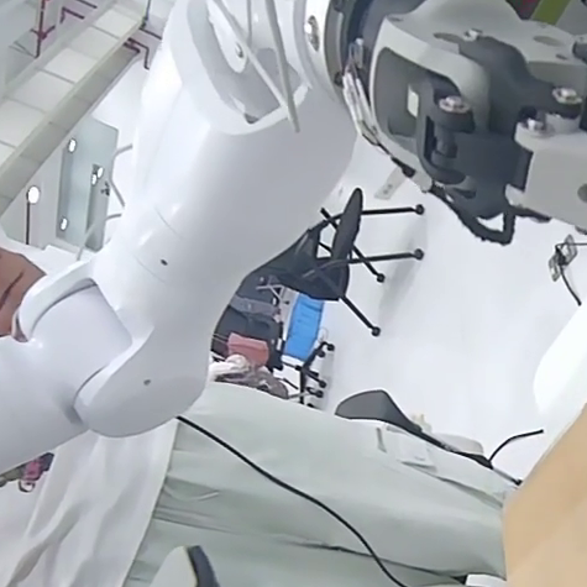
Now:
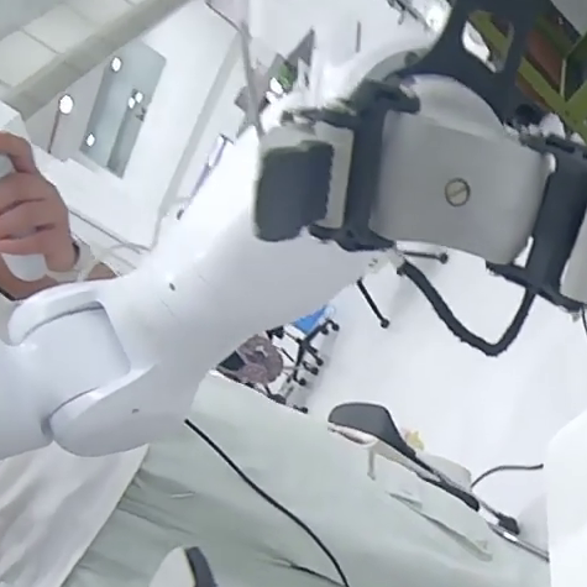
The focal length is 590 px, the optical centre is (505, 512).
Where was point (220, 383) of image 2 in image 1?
[225, 388]
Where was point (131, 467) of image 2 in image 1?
[159, 477]
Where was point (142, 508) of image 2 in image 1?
[175, 514]
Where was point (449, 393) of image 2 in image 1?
[450, 384]
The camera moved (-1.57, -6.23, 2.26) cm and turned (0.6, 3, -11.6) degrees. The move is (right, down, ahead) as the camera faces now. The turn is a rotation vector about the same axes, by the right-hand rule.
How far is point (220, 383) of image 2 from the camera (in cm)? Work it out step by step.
In image 1: (225, 388)
Lens distortion: small
Without the rotation = (225, 388) rotated by (-0.6, -3, 11.6) degrees = (218, 333)
Disparity in y = 333 - 383 = -50 px
Pixels from centre = 333 - 512 = -179 px
Depth = (focal length · move down - pixels from centre · move ahead) / disparity = (590 · (-6.23) - (-179) · 2.26) / (-50) = (-3675.7 - (-404.54)) / (-50) = -3271.16 / (-50) = 65.4 cm
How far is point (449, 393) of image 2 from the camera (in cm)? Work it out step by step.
In image 1: (450, 384)
Lens distortion: small
Without the rotation = (450, 384) rotated by (-0.6, -3, 11.6) degrees = (445, 378)
Disparity in y = 378 - 393 = -15 px
Pixels from centre = 378 - 512 = -134 px
Depth = (focal length · move down - pixels from centre · move ahead) / disparity = (590 · (-6.23) - (-134) · 2.26) / (-15) = (-3675.7 - (-302.84)) / (-15) = -3372.86 / (-15) = 224.9 cm
